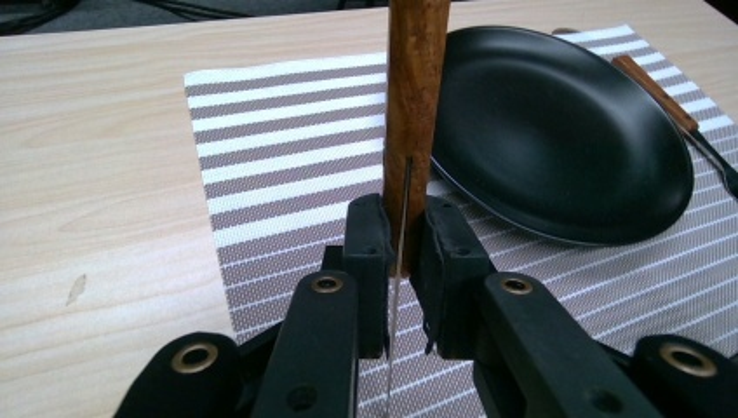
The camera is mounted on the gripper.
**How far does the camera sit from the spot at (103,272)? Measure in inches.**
Approximately 8 in

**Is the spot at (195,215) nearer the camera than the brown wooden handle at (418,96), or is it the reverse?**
The brown wooden handle at (418,96)

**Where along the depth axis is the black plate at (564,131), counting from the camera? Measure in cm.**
Approximately 29 cm

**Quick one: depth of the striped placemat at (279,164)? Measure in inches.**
Approximately 10 in

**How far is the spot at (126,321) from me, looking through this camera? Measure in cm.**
Approximately 19 cm

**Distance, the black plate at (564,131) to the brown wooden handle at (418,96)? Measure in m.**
Approximately 0.26 m

